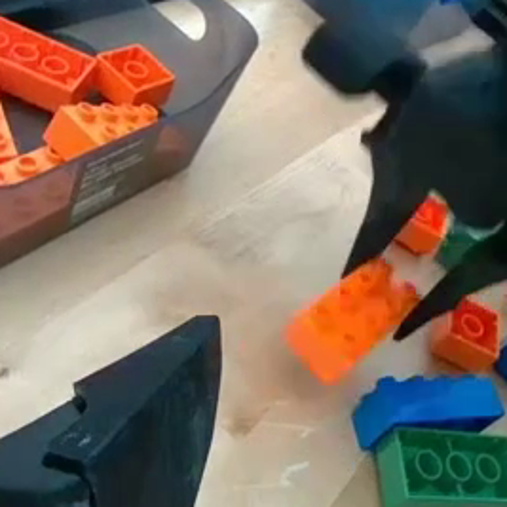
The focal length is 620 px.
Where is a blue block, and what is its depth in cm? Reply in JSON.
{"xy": [450, 403], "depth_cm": 28.4}
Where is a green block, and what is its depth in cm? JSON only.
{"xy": [447, 469], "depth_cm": 27.6}
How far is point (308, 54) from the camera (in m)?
0.274
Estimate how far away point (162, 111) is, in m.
0.358
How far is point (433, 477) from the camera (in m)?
0.271
